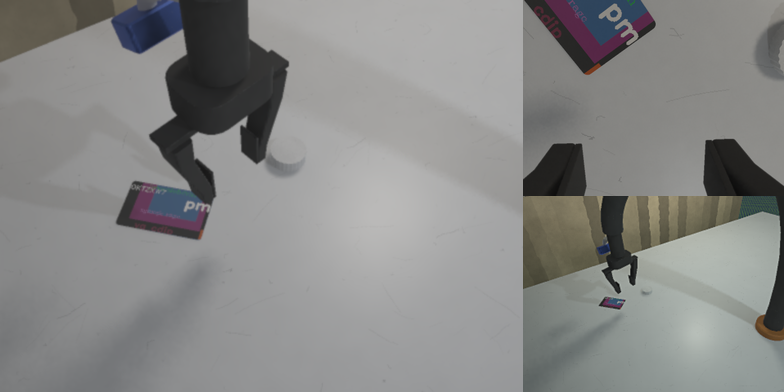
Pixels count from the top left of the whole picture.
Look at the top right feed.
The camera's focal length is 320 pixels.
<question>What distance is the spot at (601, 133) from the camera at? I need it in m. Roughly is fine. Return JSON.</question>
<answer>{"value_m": 0.21}</answer>
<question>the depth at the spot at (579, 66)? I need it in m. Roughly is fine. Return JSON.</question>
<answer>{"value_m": 0.19}</answer>
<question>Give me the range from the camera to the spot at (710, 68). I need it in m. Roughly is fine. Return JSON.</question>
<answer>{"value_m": 0.20}</answer>
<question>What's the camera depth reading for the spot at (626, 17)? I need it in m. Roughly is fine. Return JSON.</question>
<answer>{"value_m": 0.18}</answer>
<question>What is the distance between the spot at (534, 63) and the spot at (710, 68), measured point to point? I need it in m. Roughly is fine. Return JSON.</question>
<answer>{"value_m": 0.11}</answer>
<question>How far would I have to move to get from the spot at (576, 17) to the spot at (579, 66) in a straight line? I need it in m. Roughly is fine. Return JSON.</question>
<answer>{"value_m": 0.03}</answer>
